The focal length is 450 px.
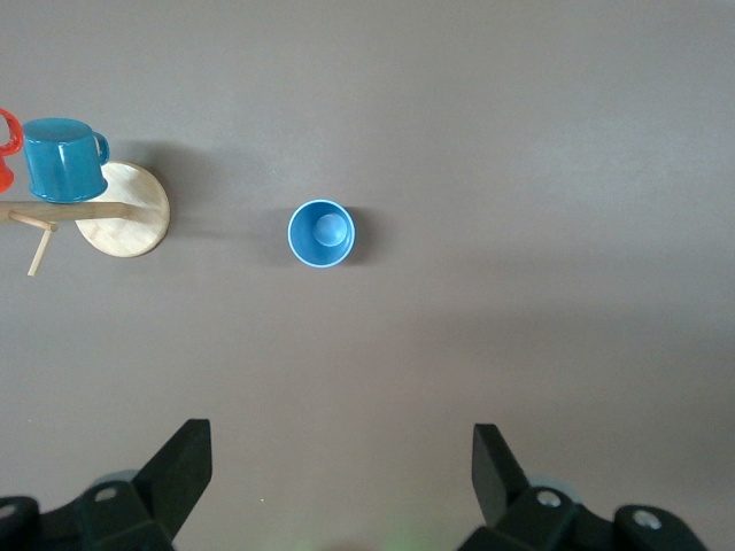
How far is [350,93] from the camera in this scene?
1.934ft

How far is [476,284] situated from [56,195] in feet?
1.691

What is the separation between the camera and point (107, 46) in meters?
0.581

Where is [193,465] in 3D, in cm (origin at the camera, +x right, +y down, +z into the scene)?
(-5.6, 5.8, 13.9)

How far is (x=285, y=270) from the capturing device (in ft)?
2.067

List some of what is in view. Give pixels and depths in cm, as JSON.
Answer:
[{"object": "cup", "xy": [322, 234], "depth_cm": 61.6}]

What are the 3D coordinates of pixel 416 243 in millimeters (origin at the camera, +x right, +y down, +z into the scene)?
(63, -51, 622)

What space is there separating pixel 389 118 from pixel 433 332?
0.302 metres

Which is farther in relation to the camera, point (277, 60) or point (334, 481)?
point (334, 481)

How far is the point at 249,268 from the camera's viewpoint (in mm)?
630

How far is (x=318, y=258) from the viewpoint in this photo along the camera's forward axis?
55.9cm

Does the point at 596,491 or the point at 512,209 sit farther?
the point at 596,491

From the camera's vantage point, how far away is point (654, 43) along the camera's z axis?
0.575m

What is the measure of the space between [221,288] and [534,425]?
1.657 ft

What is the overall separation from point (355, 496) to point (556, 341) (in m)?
0.386

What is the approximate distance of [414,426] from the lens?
66.7 centimetres

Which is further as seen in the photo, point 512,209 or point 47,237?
point 512,209

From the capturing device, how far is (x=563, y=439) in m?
0.669
